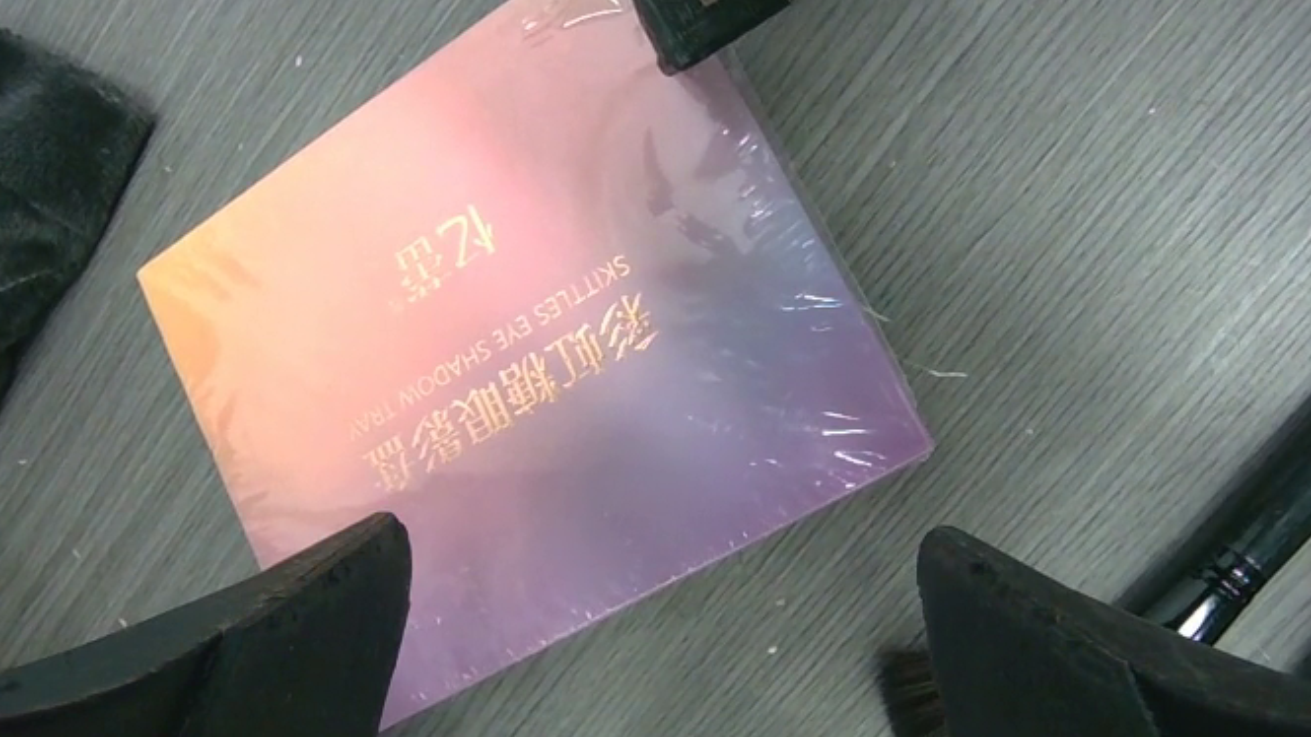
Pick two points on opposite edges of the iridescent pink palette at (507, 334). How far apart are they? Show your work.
Real size: about 14.5 cm
Edge pixels: (376, 97), (650, 592)
Apparent size = sqrt((650 - 376)^2 + (592 - 97)^2) = 566 px
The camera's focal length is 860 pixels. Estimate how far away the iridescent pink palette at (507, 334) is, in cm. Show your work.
Depth = focal length * real size / apparent size = 860 * 14.5 / 566 = 22.0 cm
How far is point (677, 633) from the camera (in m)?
0.213
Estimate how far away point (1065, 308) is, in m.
0.190
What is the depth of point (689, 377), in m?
0.204
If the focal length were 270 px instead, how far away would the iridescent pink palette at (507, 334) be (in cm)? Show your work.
Depth = focal length * real size / apparent size = 270 * 14.5 / 566 = 6.9 cm
